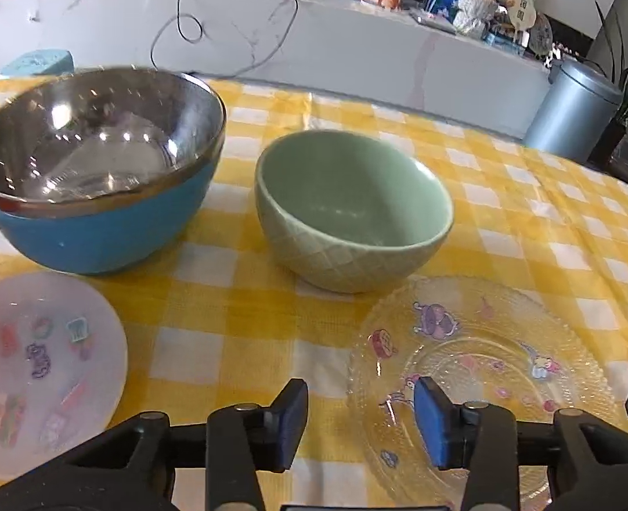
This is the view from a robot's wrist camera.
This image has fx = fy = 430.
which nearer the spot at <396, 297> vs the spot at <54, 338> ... spot at <54, 338>
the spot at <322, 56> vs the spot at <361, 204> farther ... spot at <322, 56>
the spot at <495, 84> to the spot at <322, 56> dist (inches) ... 23.6
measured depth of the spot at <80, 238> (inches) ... 6.0
